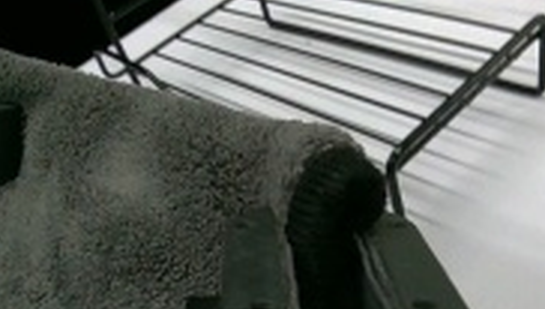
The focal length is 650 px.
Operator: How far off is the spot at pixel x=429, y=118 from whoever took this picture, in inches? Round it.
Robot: 10 in
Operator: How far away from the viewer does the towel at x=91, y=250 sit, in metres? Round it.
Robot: 0.15 m
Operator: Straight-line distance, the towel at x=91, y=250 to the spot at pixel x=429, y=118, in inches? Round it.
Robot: 6 in
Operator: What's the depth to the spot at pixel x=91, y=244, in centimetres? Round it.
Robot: 15 cm
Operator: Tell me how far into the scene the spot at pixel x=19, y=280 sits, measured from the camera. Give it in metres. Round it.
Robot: 0.17 m
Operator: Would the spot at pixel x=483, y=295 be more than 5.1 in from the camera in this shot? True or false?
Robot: true
